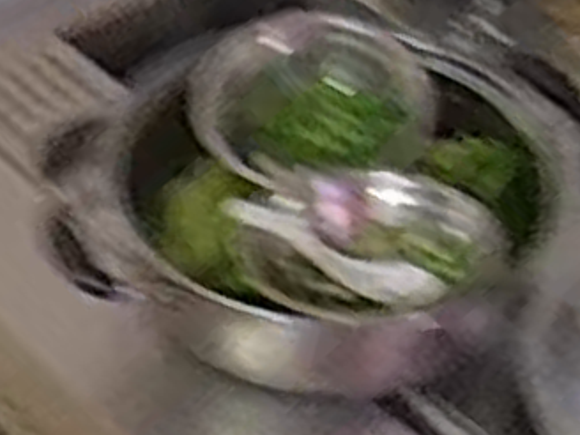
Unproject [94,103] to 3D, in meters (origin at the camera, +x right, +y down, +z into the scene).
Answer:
(-0.171, -0.100, 1.123)

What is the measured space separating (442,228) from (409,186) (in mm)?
39

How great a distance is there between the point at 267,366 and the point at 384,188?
0.152 m

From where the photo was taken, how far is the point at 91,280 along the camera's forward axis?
79.8 cm

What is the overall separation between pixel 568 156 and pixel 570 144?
1.5cm

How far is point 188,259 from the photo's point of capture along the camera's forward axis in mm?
827

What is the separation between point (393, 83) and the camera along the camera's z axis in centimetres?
98.9

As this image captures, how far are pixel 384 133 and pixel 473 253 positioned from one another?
139mm

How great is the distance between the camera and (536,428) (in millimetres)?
841

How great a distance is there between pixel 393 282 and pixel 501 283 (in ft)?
0.269

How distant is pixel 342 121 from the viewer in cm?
98.3

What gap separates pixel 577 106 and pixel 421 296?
0.722 feet

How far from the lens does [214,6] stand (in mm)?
1169

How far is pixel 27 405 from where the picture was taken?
3.436 feet

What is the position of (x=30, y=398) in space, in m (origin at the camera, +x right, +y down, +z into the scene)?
(-0.210, 0.147, 1.037)

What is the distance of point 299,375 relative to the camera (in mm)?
834

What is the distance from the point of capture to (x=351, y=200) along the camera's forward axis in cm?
87.1

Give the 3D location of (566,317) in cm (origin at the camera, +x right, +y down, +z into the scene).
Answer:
(19.2, 6.9, 87.9)
